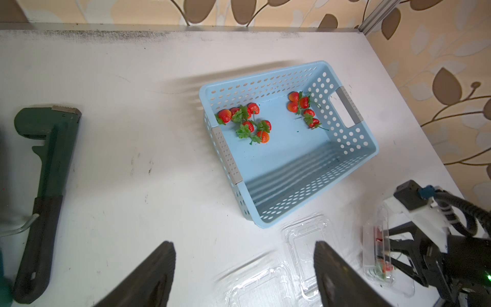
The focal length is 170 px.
Still short of the light blue perforated plastic basket near (x=282, y=172) after the jaws advance 50 cm straight ahead?
A. Yes B. No
Answer:
B
Must the jaws be moved left so they line up with the light blue perforated plastic basket near (x=282, y=172)?
A. Yes B. No
Answer:
B
